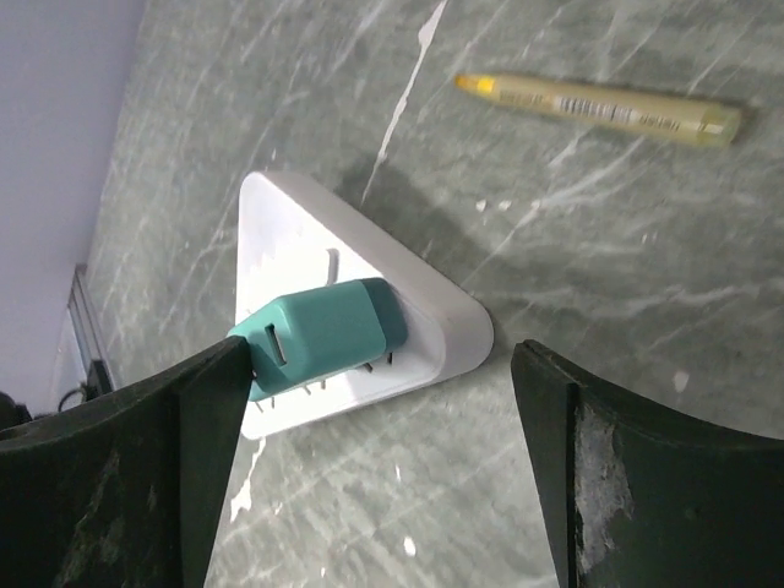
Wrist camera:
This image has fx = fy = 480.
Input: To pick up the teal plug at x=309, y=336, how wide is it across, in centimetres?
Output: 2.7 centimetres
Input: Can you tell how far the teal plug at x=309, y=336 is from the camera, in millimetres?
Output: 143 millimetres
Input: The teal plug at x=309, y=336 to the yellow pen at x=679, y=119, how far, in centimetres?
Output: 12.1 centimetres
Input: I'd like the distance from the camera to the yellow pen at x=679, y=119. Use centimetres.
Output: 13.1 centimetres
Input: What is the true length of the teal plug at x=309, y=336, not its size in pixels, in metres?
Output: 0.051 metres
